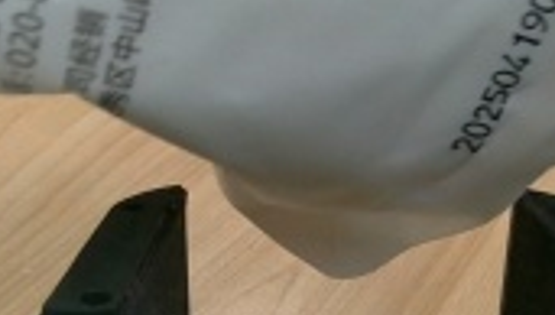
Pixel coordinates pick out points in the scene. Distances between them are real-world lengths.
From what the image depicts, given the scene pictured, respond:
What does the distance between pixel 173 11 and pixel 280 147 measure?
0.017 m

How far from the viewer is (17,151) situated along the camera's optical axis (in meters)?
0.254

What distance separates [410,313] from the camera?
19.2cm

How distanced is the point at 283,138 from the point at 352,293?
0.135 metres

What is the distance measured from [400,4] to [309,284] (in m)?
0.144

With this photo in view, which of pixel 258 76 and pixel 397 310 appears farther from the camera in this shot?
pixel 397 310

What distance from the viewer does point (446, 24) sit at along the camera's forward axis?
0.223ft

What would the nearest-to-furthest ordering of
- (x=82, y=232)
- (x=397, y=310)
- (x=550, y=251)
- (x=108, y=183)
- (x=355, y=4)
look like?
(x=355, y=4) → (x=550, y=251) → (x=397, y=310) → (x=82, y=232) → (x=108, y=183)

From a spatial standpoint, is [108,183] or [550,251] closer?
[550,251]

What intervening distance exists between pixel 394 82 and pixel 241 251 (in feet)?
0.486

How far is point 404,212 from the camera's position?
8.4 cm

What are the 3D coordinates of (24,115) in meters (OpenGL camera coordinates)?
(-0.098, 0.016, -0.275)

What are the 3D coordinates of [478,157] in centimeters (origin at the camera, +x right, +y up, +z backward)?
(2.2, 0.0, -7.7)

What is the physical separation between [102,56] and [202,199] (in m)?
0.170

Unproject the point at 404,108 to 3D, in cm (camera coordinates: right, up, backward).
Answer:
(1.3, 0.5, -7.1)

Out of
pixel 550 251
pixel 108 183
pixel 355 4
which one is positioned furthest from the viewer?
pixel 108 183

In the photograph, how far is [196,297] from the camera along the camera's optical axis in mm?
195

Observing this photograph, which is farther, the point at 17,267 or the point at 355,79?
the point at 17,267

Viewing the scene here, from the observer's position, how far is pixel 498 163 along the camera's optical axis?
7.9 cm

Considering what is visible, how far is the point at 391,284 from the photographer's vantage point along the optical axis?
0.201 meters

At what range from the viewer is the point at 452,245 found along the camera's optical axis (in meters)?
0.216

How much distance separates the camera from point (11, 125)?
0.880ft
